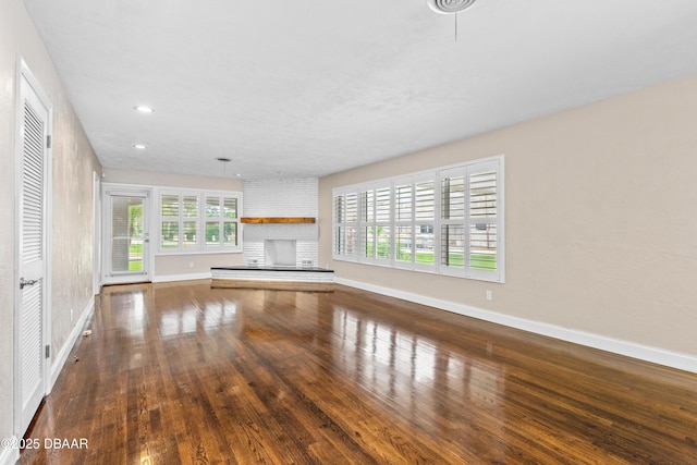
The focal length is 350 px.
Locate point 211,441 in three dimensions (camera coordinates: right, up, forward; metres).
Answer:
(-0.76, -1.16, 1.92)

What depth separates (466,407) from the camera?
2303 mm

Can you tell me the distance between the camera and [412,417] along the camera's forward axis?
217cm

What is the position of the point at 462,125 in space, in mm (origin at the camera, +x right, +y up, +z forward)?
(1398, 1311, 4273)

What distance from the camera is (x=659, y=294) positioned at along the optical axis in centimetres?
313

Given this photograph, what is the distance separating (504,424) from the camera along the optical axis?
6.90 ft

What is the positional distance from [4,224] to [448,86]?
321 cm

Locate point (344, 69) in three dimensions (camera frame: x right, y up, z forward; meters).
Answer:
(-0.03, 1.32, 2.80)

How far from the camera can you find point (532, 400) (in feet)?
7.93

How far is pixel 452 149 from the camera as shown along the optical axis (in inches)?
199

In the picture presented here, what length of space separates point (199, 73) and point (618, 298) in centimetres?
435

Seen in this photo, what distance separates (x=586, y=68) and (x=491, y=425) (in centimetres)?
277

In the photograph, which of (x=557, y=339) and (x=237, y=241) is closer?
(x=557, y=339)

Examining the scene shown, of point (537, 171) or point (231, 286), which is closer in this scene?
point (537, 171)

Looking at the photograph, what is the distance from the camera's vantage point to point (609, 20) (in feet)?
7.04

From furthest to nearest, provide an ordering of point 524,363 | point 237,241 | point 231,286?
1. point 237,241
2. point 231,286
3. point 524,363

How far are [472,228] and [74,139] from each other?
15.9 feet

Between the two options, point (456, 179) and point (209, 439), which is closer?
point (209, 439)

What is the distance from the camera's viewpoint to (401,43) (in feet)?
7.90

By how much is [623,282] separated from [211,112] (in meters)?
4.55

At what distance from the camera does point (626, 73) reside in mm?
2879

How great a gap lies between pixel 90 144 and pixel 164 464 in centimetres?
514

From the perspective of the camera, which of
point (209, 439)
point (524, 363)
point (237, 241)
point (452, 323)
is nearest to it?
point (209, 439)
